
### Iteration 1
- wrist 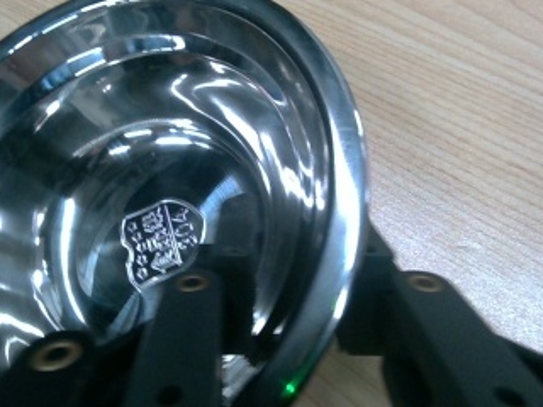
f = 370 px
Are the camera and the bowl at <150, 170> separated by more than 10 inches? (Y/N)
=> N
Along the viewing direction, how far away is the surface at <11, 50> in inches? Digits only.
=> 3.9
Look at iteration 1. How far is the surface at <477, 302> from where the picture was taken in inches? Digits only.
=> 3.9

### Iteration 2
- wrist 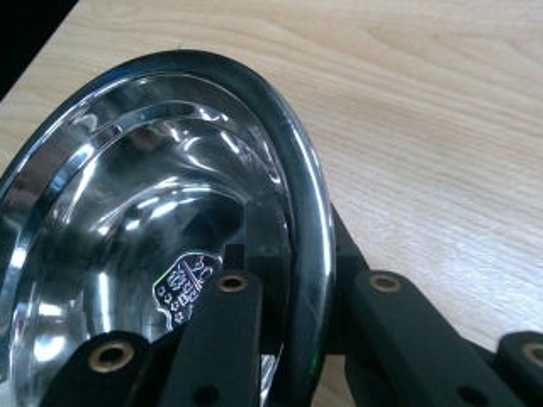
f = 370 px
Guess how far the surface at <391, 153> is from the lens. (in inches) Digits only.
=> 5.6
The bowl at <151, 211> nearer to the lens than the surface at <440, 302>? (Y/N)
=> N
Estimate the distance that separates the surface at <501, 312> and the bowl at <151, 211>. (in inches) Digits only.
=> 4.8
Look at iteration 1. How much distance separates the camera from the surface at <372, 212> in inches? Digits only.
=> 4.5
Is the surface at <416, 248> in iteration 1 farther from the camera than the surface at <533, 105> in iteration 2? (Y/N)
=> N
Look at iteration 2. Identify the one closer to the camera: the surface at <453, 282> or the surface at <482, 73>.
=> surface at <453, 282>
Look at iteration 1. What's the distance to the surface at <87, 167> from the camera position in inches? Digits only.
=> 4.7
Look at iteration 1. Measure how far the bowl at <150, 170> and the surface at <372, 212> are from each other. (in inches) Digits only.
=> 2.8
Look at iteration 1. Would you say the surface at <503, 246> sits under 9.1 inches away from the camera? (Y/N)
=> Y
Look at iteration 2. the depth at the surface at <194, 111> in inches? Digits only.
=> 4.5
